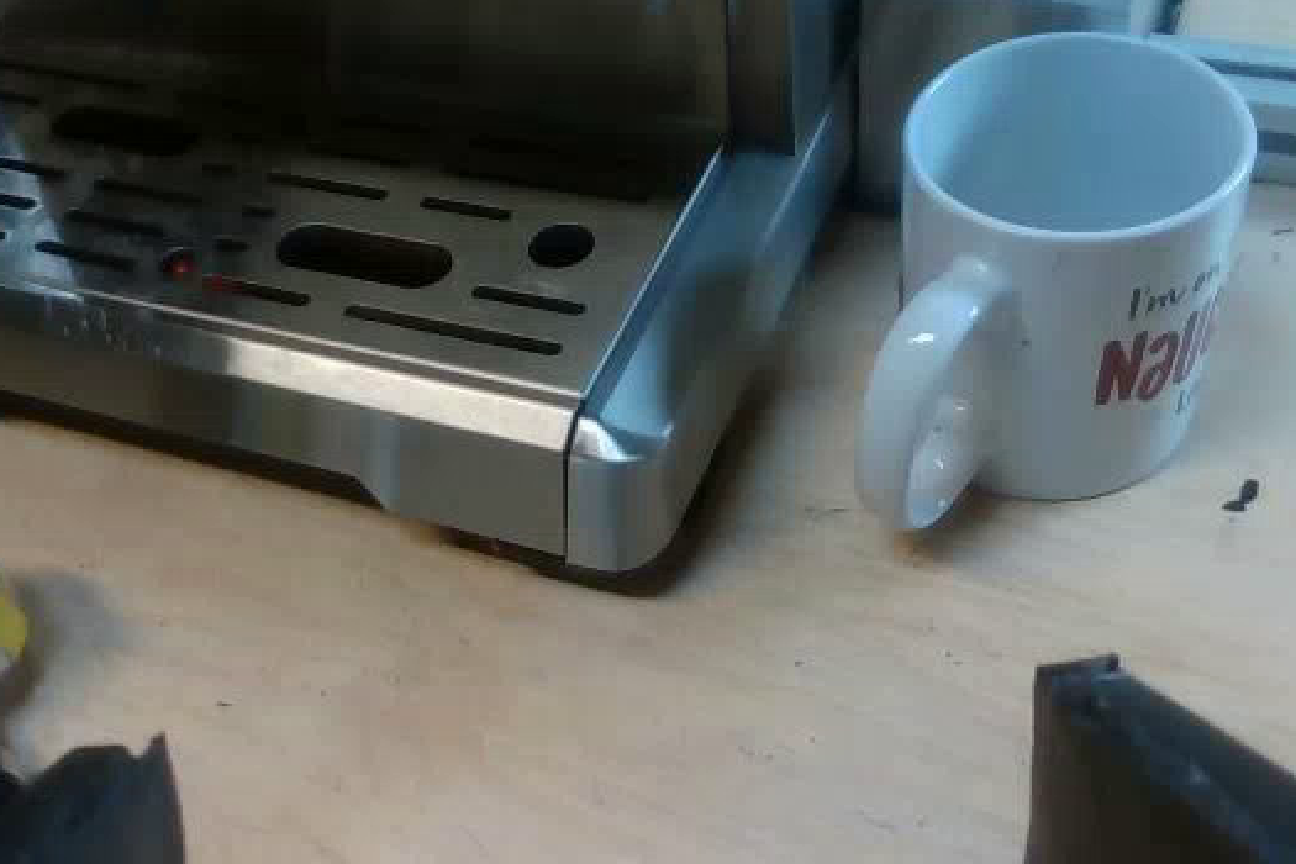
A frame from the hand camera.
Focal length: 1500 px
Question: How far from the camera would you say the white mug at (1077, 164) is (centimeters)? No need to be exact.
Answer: 41

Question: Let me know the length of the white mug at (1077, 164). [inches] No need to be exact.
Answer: 5

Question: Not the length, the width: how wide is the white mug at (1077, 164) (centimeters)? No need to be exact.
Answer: 7

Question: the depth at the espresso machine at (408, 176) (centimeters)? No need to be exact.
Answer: 46

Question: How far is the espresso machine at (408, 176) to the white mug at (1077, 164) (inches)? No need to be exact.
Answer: 8

